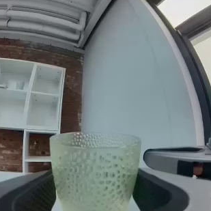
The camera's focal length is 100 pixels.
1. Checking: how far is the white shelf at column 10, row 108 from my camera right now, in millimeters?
775 millimeters.
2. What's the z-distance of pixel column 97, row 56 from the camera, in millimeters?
1124 millimeters.
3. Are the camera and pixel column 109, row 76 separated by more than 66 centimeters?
Yes.
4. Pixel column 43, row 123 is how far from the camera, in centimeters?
92.2 centimeters.
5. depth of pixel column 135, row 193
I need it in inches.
2.6 inches.
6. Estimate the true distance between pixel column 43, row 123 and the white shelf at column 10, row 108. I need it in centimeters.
36.6 centimeters.
